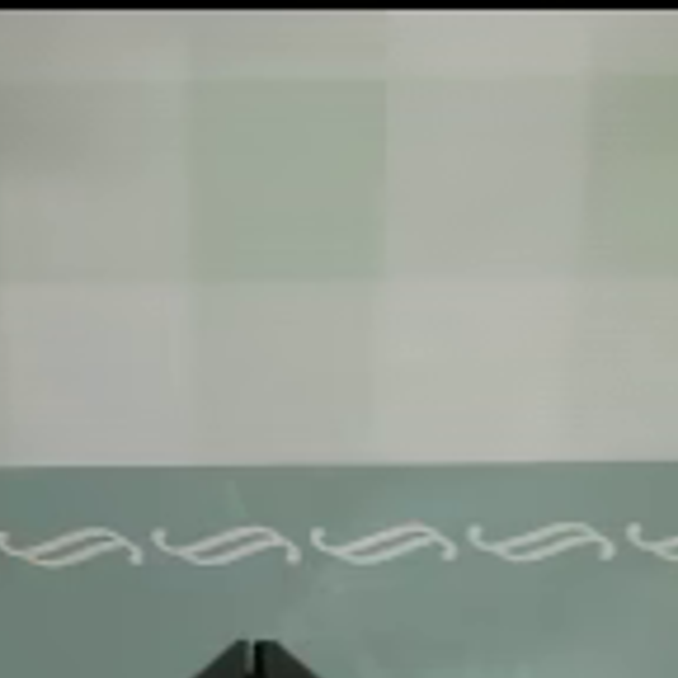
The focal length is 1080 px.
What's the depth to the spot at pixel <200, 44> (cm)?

23.3 centimeters

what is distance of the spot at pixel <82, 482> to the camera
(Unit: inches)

9.9 inches

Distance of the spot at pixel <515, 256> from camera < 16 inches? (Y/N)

Y

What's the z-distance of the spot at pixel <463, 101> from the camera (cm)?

24.2 centimeters

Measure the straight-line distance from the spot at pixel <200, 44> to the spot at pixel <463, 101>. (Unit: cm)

5.7 centimeters

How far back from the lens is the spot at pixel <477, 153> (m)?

0.245 meters

